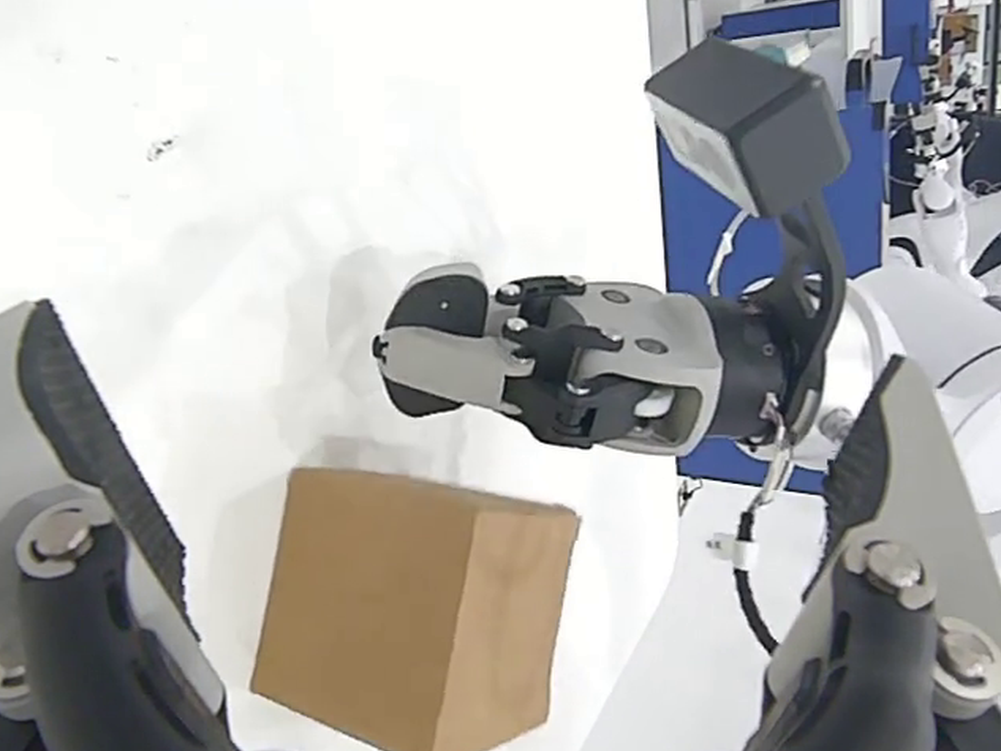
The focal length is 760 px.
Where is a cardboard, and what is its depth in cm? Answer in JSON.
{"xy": [416, 600], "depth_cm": 24.5}
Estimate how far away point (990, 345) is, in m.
0.292
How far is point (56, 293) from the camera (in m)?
0.201
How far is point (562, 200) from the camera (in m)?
0.455
